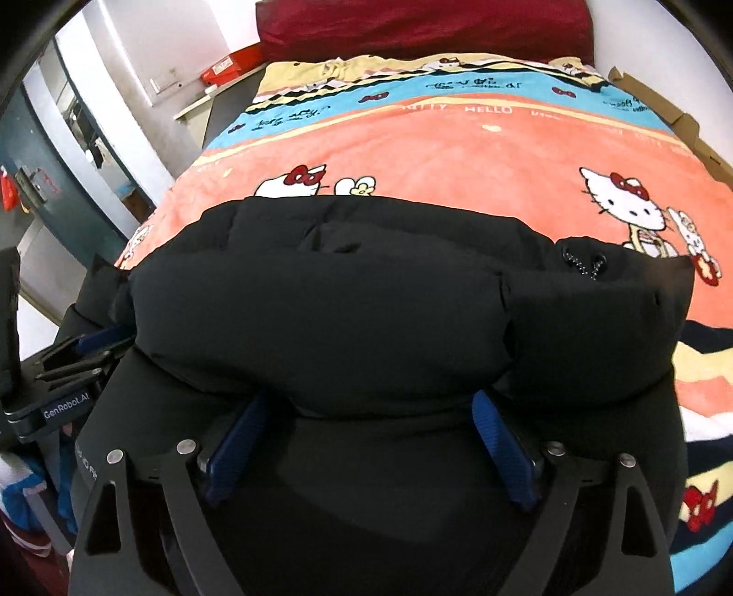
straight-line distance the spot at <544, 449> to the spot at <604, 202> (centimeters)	39
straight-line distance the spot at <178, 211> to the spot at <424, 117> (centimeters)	55
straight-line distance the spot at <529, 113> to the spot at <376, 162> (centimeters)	38
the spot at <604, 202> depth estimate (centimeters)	27
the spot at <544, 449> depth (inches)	3
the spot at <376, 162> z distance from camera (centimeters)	39
